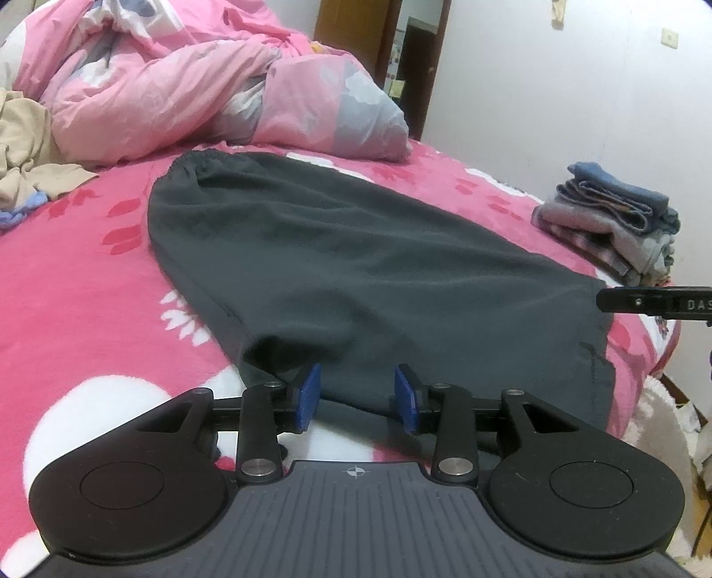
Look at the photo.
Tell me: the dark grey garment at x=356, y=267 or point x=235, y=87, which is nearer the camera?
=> The dark grey garment at x=356, y=267 is the nearer one.
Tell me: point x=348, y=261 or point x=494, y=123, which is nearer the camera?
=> Point x=348, y=261 is the nearer one.
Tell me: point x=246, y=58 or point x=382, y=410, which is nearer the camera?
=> Point x=382, y=410 is the nearer one.
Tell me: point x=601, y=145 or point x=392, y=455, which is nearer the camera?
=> Point x=392, y=455 is the nearer one.
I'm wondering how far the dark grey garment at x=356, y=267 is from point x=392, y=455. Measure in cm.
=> Around 15.5 cm.
